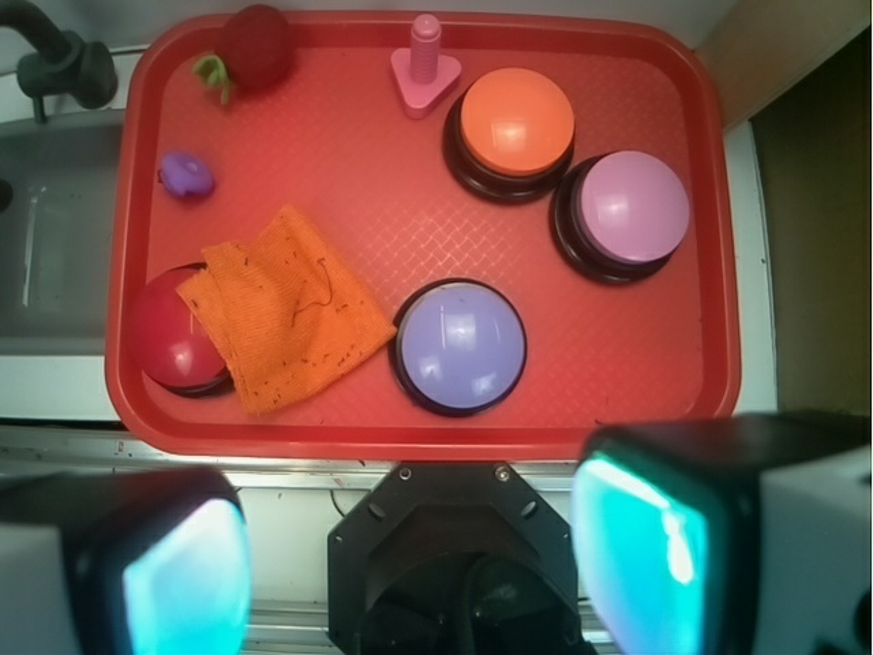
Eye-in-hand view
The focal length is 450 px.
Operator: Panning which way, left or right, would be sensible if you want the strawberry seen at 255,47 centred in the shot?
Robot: Left.
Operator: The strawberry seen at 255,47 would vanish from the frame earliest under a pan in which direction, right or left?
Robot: Right.
